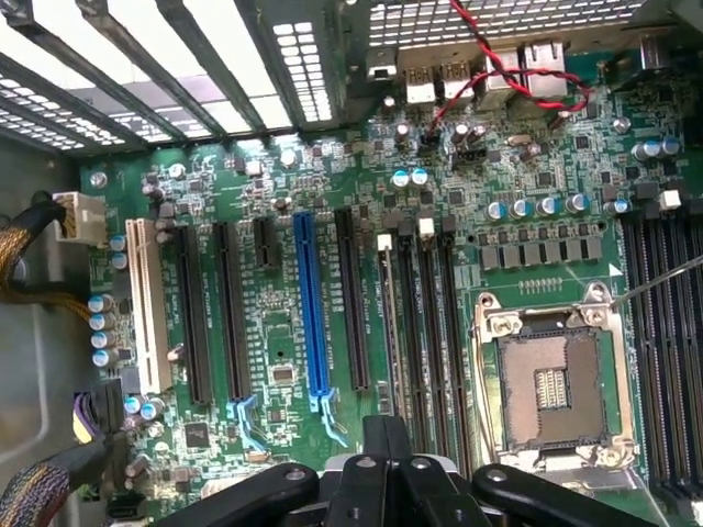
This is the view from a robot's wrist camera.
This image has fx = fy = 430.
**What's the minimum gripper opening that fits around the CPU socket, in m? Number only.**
0.077

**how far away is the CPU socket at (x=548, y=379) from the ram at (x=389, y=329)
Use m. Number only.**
0.085

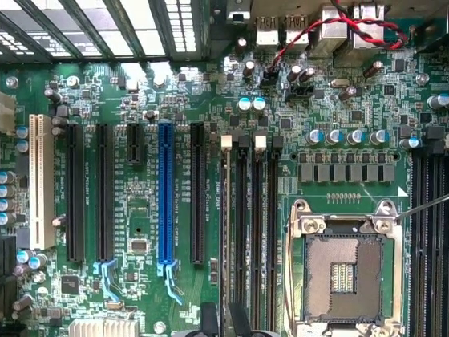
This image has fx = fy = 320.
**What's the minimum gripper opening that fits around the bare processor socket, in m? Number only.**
0.049

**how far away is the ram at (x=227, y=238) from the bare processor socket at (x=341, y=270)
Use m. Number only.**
0.079

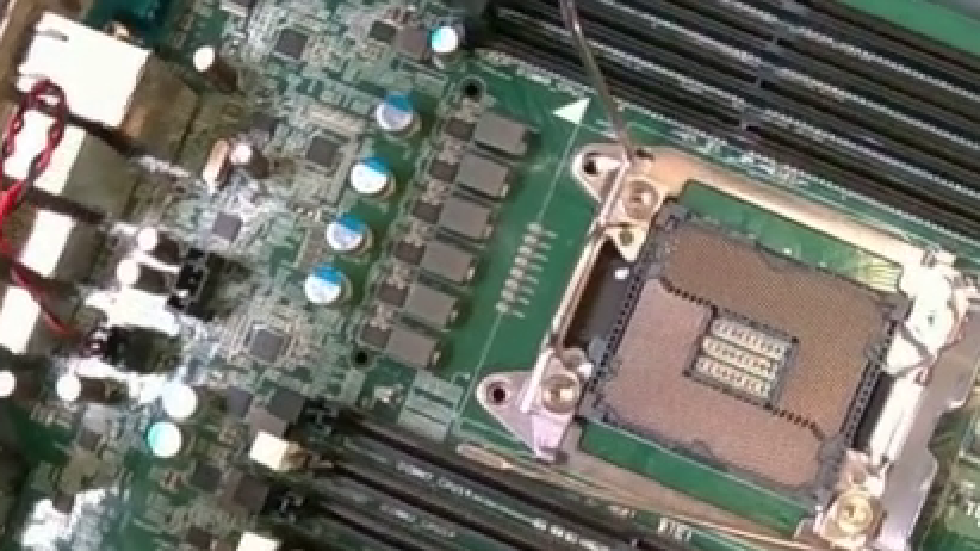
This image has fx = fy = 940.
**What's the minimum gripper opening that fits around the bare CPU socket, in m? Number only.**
0.056

